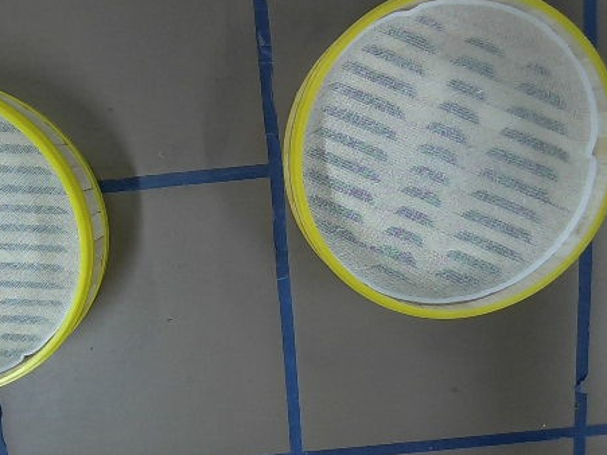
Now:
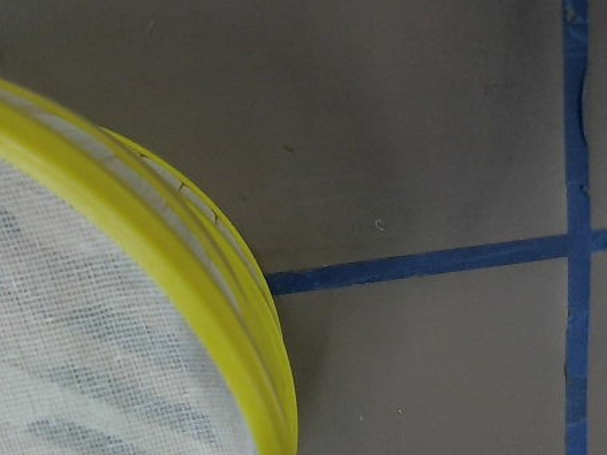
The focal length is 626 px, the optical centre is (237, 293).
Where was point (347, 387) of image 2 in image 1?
[147, 249]
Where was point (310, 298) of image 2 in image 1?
[124, 195]
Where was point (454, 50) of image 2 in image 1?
[198, 58]
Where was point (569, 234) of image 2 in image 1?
[270, 164]
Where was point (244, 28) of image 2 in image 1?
[84, 43]
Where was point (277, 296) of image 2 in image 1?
[105, 193]
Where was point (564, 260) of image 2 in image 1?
[268, 179]
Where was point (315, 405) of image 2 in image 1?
[129, 260]
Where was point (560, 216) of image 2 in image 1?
[264, 153]
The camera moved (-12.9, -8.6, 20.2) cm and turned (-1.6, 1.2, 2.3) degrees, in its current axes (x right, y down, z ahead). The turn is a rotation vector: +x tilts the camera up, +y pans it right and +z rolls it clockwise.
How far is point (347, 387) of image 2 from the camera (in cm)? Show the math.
Same point in image 1: (147, 249)
Lens distortion: small
Without the rotation = (147, 249) rotated by (1.6, -1.2, -2.3) degrees = (131, 235)
Shift in x = 131 - 347 = -216 px
Pixels from centre = 131 - 237 = -106 px
Depth = (focal length * move right - pixels from centre * move ahead) / shift = (626 * (-12.9) - (-106) * 20.2) / (-216) = (-8075.4 - (-2141.2)) / (-216) = -5934.2 / (-216) = 27.5 cm
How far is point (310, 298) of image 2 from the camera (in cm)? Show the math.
Same point in image 1: (124, 195)
Lens distortion: small
Without the rotation = (124, 195) rotated by (1.6, -1.2, -2.3) degrees = (106, 182)
Shift in x = 106 - 310 = -204 px
Pixels from centre = 106 - 237 = -131 px
Depth = (focal length * move right - pixels from centre * move ahead) / shift = (626 * (-12.9) - (-131) * 20.2) / (-204) = (-8075.4 - (-2646.2)) / (-204) = -5429.2 / (-204) = 26.6 cm
